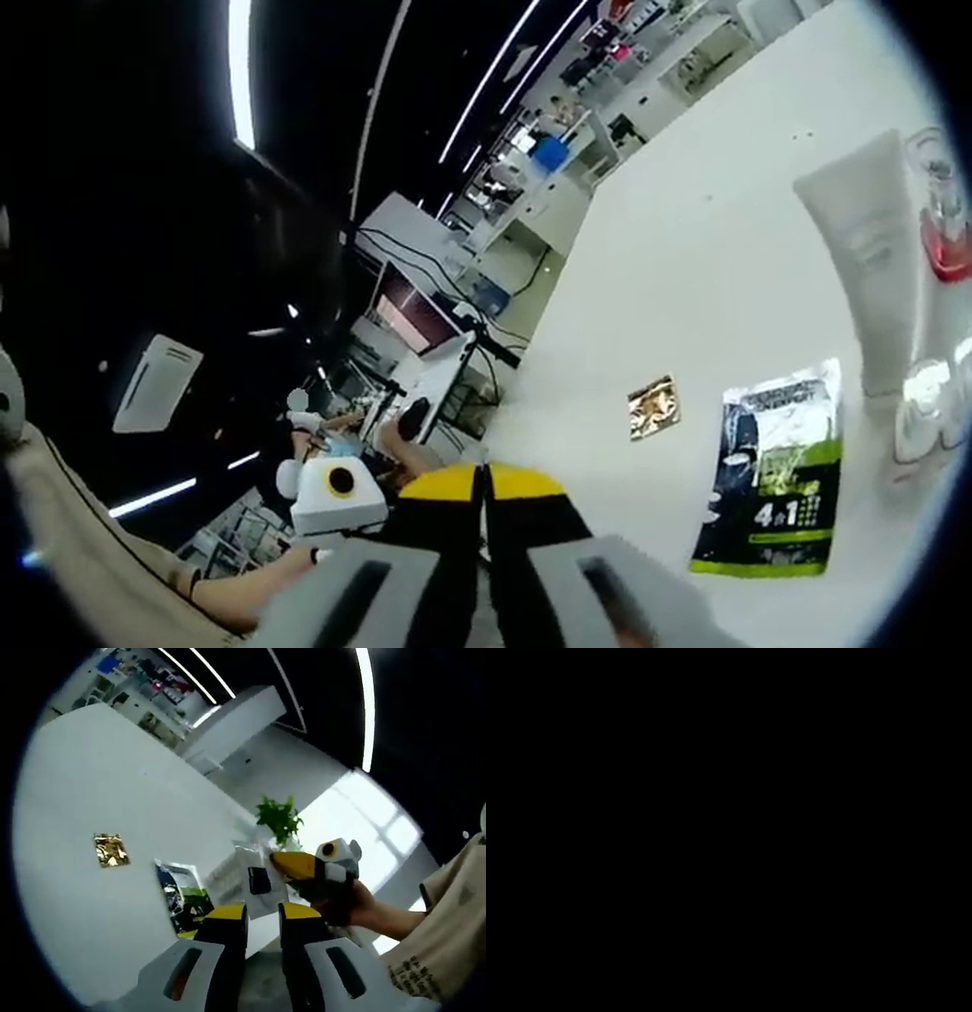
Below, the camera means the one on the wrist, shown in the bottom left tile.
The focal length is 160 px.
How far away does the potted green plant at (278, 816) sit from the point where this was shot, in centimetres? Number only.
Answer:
107.7
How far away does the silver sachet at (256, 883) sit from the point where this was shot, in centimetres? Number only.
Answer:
12.4
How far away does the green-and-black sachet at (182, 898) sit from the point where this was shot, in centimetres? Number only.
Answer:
26.3
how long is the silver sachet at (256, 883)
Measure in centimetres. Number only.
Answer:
6.5
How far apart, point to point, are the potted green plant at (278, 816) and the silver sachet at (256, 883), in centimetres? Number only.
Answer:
97.5
